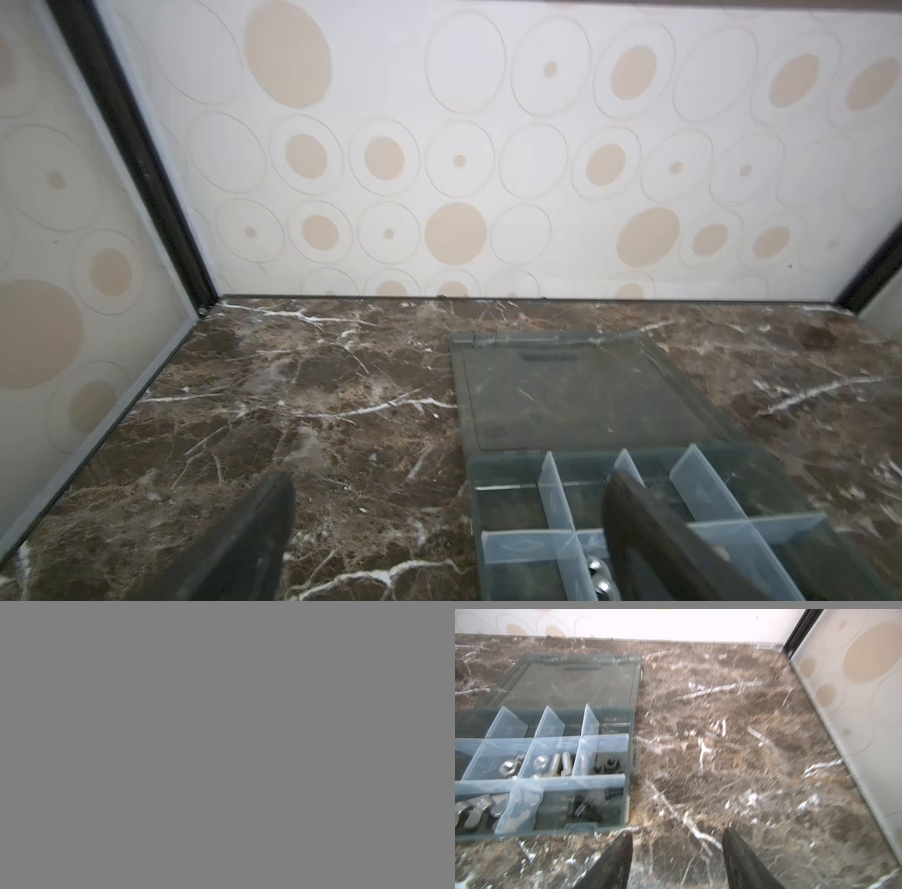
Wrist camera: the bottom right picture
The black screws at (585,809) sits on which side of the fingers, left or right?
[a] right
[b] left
b
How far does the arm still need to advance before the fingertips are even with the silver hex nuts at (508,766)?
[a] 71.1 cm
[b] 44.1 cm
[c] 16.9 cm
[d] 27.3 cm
c
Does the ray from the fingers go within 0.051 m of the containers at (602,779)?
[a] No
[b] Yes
a
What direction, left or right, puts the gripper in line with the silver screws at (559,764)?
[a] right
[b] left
b
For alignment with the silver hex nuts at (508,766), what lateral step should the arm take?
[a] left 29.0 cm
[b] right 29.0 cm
a
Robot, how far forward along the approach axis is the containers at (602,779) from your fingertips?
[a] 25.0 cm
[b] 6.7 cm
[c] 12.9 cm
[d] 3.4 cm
c
